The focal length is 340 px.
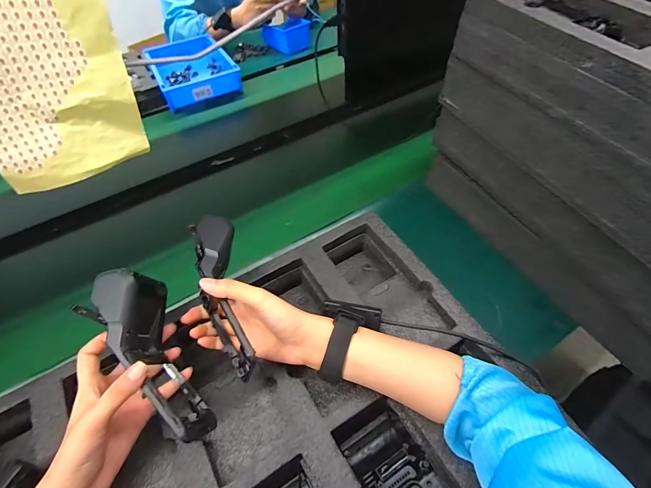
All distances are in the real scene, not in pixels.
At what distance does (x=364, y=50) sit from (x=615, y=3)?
0.475 meters

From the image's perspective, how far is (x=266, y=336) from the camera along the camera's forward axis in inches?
15.21

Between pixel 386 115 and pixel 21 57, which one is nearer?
pixel 21 57

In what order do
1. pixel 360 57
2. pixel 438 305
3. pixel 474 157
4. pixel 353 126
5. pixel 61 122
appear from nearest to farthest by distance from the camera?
pixel 61 122 < pixel 438 305 < pixel 474 157 < pixel 360 57 < pixel 353 126

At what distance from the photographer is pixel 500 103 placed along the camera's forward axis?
45.8 cm

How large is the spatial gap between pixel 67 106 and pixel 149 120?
719 millimetres

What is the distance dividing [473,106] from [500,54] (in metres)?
0.081

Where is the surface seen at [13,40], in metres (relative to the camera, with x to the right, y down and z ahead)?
(-0.230, -0.150, 0.252)

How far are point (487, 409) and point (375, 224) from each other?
278mm

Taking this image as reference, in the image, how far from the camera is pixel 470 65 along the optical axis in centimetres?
47.7

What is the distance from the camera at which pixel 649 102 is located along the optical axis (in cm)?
31.6

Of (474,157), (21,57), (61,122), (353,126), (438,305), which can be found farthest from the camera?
(353,126)

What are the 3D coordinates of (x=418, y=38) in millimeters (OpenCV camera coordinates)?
(221, -489, 813)

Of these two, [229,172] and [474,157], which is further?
[229,172]

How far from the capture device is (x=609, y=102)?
34.3 centimetres

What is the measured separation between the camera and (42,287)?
648 millimetres

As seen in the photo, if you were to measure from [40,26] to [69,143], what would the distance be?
0.094 meters

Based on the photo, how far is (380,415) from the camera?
0.417m

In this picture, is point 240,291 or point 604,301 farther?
point 604,301

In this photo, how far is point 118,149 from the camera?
344 millimetres

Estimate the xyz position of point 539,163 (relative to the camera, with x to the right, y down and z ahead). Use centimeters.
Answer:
(27.6, -10.3, 44.0)

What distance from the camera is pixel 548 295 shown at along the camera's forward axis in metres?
0.510

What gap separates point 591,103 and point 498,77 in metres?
0.124
